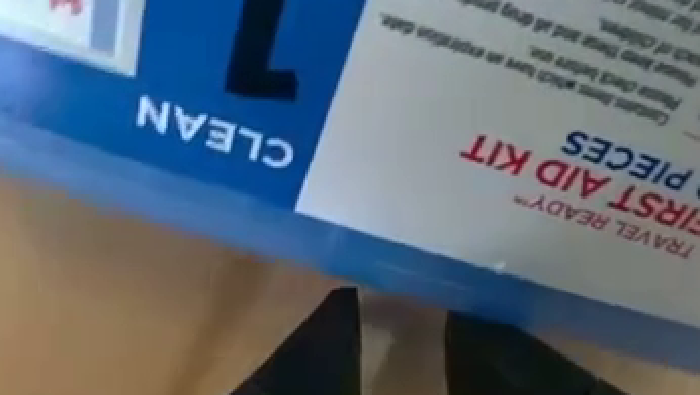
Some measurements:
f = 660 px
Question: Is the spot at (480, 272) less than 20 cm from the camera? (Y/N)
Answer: Y

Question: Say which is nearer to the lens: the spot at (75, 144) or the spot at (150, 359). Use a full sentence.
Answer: In the comparison between the spot at (75, 144) and the spot at (150, 359), the closer to the camera is the spot at (75, 144).

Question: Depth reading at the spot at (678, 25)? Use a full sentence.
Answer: In this image, the depth of the spot at (678, 25) is roughly 6.5 cm.

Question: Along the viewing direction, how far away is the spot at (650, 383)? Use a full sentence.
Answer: As far as I can tell, the spot at (650, 383) is 11.8 cm from the camera.

